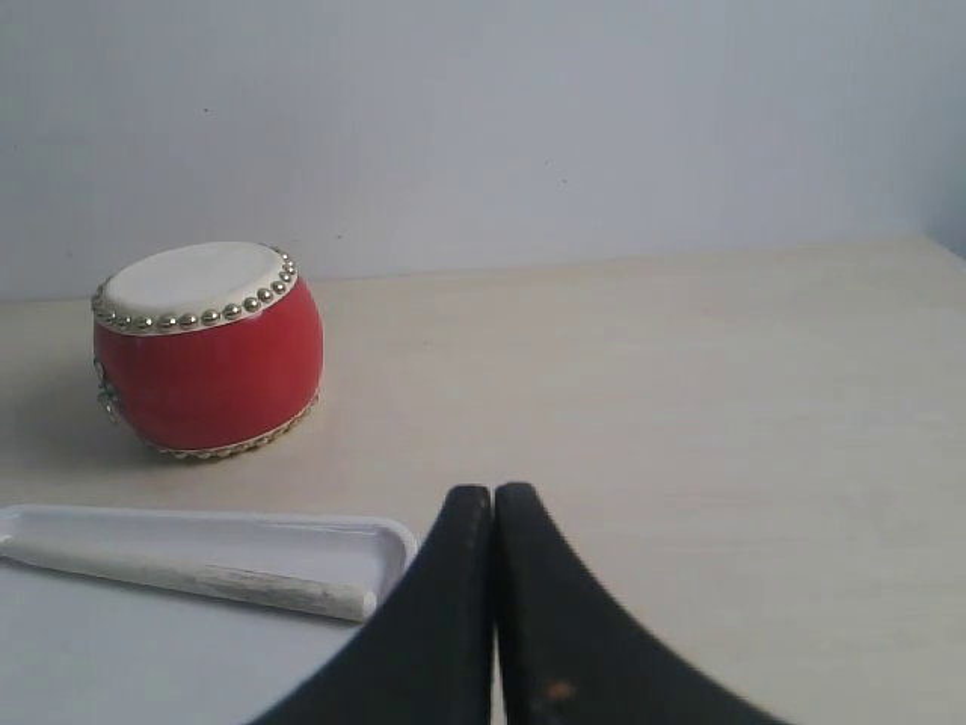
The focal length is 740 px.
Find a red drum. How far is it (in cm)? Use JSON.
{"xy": [206, 328], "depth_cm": 41.8}
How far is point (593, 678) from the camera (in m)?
0.07
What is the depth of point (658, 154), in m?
0.66
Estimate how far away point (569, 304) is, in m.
0.62
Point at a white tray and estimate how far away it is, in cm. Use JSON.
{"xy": [101, 653], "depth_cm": 33.5}
